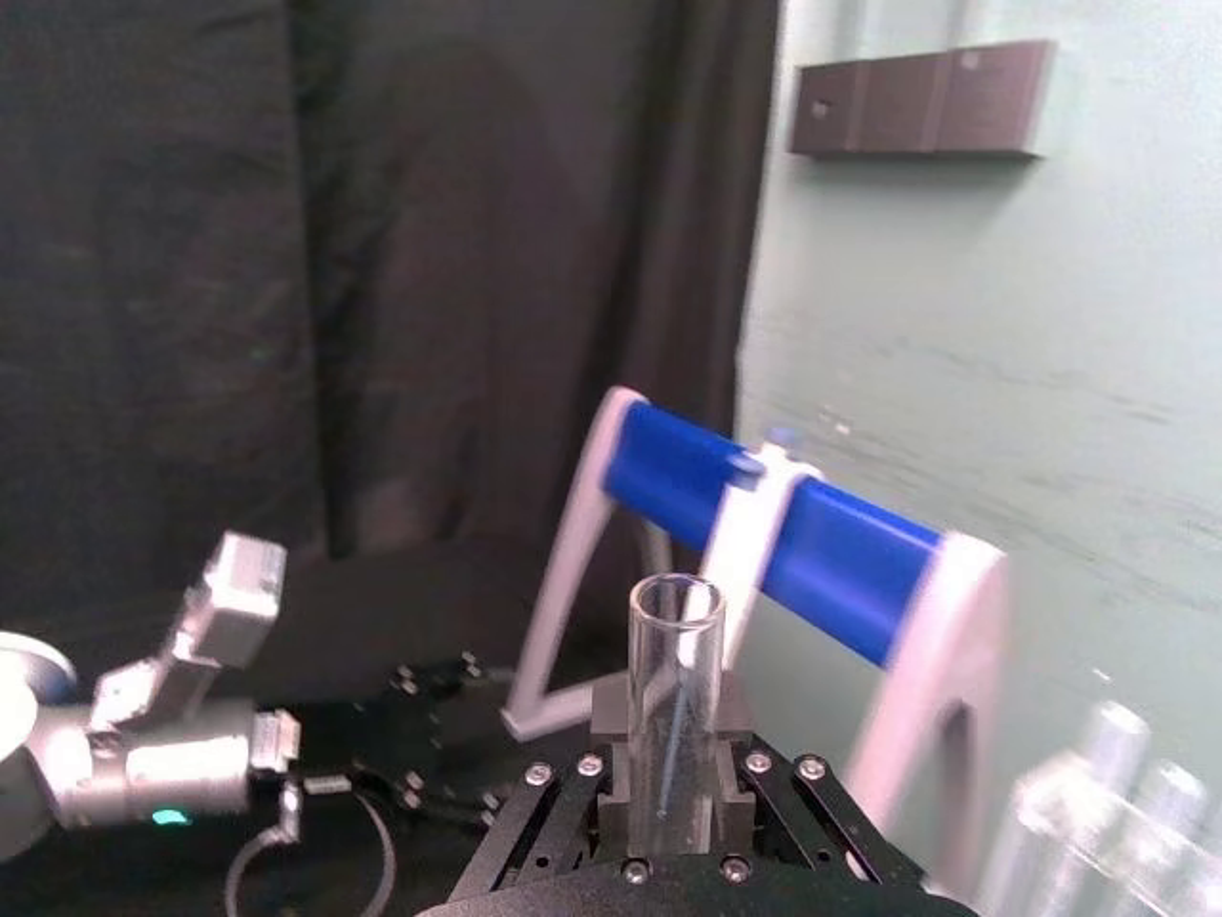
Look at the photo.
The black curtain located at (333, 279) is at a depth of 0.728 meters.
